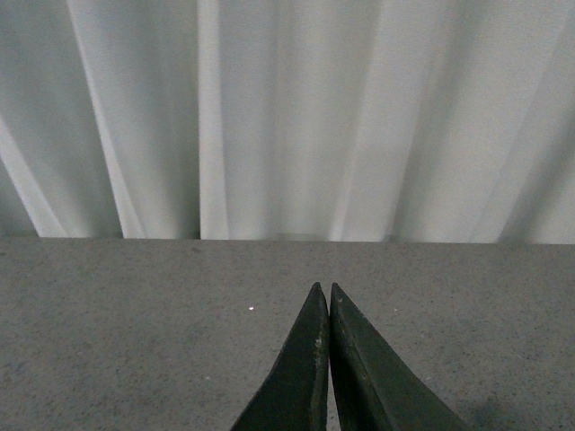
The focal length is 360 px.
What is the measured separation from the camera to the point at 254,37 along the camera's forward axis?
39.7 cm

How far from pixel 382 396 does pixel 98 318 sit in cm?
45.4

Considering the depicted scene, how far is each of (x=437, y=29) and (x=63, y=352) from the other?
1.802ft

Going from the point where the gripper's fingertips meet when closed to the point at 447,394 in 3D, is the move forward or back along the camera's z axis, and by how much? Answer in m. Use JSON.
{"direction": "forward", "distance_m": 0.259}

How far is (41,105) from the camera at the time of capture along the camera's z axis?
1.472 feet

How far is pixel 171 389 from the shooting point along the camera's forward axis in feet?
1.179

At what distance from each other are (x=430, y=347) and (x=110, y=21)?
19.65 inches

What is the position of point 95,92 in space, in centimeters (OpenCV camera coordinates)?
(-21.8, -14.6, 40.5)

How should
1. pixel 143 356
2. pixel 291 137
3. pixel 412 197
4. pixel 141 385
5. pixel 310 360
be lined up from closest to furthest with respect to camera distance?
pixel 310 360
pixel 141 385
pixel 143 356
pixel 291 137
pixel 412 197

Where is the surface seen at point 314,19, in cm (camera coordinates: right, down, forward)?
(3.2, -23.0, 40.5)

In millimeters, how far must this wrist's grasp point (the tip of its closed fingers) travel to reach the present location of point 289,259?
436

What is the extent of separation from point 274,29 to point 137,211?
0.317 m

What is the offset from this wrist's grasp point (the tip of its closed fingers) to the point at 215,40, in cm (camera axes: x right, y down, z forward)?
(-8.5, -21.2, 27.5)

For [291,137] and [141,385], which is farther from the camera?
[291,137]

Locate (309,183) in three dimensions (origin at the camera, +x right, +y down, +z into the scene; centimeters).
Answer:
(3.4, -5.6, 53.8)

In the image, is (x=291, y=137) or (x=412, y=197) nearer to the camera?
(x=291, y=137)

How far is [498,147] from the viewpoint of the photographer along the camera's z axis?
46.0 centimetres

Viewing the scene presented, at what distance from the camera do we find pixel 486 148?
1.523ft

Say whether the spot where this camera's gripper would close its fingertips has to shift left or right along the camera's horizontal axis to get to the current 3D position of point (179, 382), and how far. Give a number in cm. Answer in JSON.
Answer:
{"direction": "left", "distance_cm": 11.9}

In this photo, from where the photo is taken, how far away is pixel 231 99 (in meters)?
0.427

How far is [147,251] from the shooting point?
21.37 inches

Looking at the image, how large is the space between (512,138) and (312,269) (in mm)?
312

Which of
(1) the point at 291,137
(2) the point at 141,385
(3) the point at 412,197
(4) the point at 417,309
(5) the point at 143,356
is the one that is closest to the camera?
(2) the point at 141,385

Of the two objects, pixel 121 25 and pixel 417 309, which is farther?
pixel 417 309

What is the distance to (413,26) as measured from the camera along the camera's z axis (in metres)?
0.389

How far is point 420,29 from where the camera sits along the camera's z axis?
0.392m

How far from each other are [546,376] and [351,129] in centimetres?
35.9
